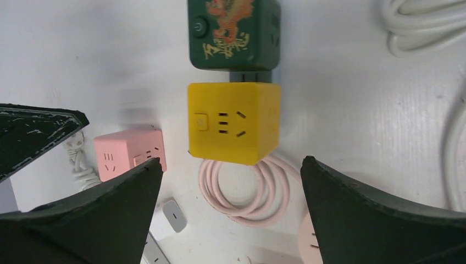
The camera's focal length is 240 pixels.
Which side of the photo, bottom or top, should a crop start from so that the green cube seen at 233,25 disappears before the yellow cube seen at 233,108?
Top.

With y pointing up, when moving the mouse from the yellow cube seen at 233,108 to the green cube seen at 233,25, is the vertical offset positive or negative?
Positive.

